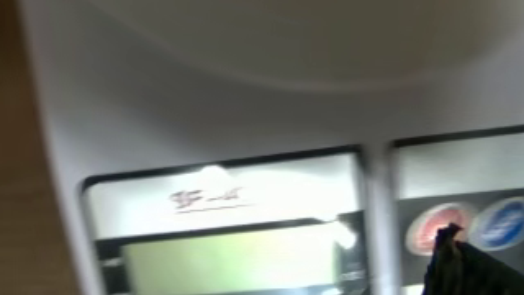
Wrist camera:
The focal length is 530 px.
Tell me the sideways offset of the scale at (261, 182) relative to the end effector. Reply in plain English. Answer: From here, 1.6 centimeters right.
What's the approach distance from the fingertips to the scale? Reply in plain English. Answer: About 3.1 centimeters.
